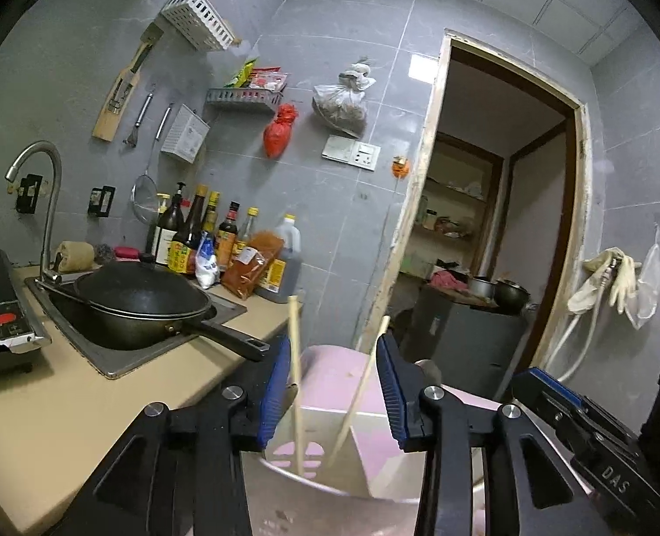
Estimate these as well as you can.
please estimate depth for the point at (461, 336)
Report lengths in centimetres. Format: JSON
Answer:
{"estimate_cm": 112.9}
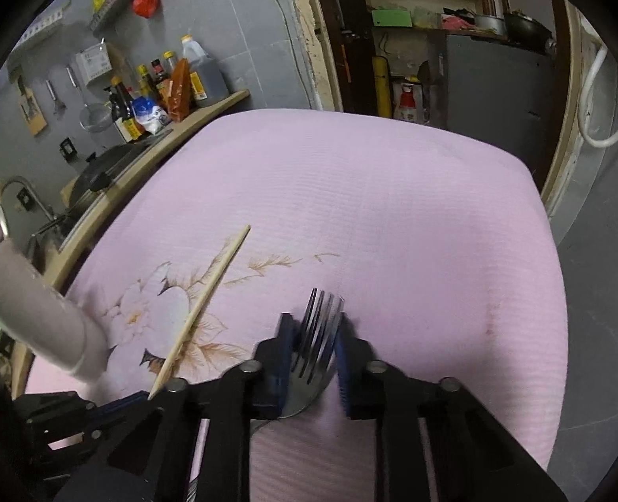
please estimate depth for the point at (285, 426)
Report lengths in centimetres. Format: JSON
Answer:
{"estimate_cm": 9.0}
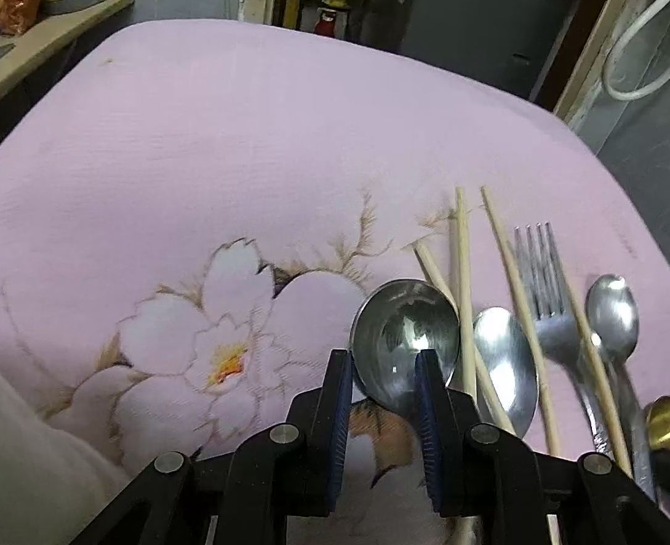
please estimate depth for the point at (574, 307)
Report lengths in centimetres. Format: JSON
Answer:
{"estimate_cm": 15.2}
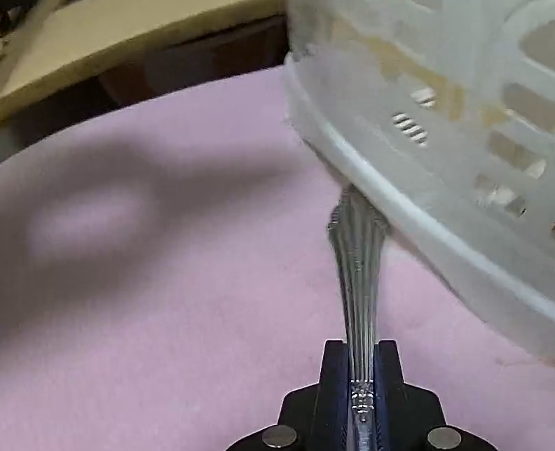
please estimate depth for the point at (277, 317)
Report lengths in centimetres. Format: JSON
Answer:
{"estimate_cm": 13.4}
